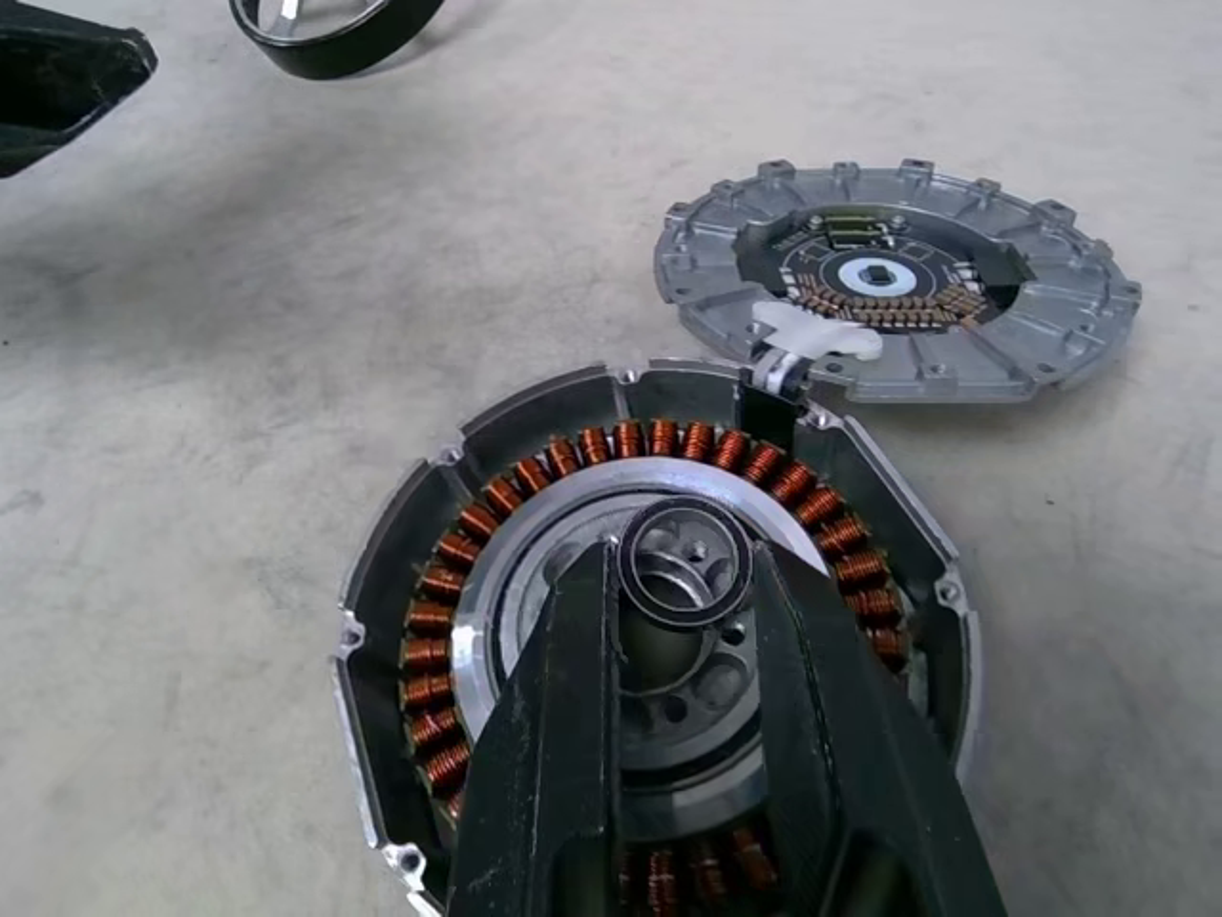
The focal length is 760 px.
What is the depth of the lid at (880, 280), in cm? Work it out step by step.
True size ≈ 9.0 cm
Edge pixels: (657, 280), (1127, 280)
Apparent size = 1127 − 657 = 470 px
Depth = focal length × true size / apparent size = 760 × 9.0 / 470 = 14.6 cm
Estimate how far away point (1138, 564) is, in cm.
12.6
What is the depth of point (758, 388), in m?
0.126
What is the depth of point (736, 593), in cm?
9.7
